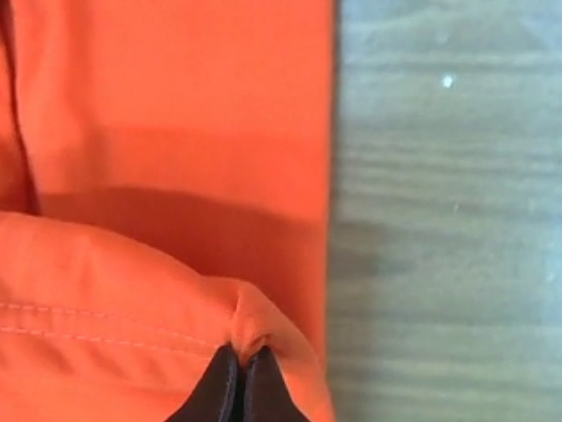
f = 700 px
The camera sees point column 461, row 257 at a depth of 20.0cm.
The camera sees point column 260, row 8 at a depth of 19.1cm.
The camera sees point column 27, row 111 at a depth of 20.8cm.
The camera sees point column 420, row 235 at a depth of 20.2cm.
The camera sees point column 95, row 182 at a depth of 21.3cm.
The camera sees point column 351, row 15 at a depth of 19.0cm.
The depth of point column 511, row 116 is 18.6cm.
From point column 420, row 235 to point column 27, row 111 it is 12.1cm.
